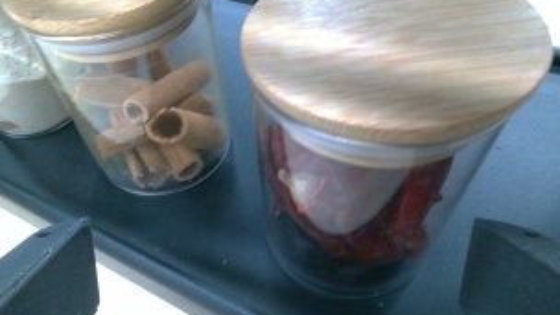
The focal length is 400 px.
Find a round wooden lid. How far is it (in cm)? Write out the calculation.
Pixel: (404, 65)
Edge pixels: (245, 66), (549, 66)
Apparent size = 549 - 245 = 304 px
Actual size ≈ 6.2 cm
Distance = focal length · actual size / apparent size = 400 · 6.2 / 304 = 8.2 cm
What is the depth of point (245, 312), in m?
0.142
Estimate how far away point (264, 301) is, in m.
0.148
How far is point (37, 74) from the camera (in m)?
0.190
